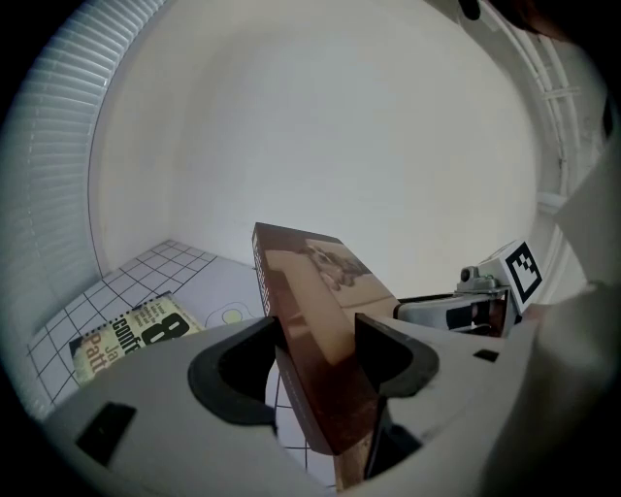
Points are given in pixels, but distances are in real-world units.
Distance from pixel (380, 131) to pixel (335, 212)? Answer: 0.305 m
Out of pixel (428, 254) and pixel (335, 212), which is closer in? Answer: pixel (335, 212)
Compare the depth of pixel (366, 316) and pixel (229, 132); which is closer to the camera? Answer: pixel (366, 316)
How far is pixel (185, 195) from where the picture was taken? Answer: 0.394 m
